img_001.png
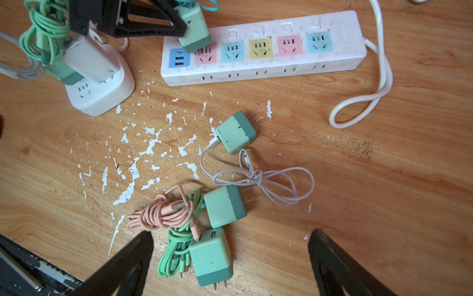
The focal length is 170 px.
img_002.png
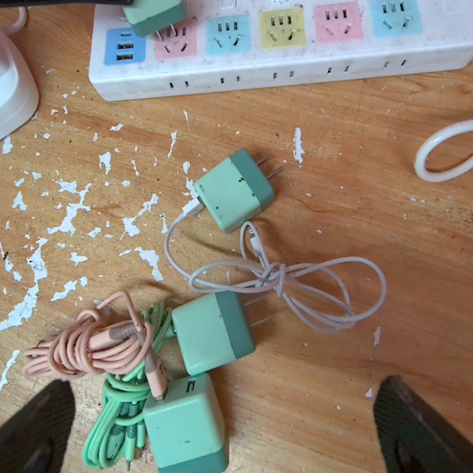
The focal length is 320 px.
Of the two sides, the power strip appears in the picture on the right.
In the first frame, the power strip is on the right.
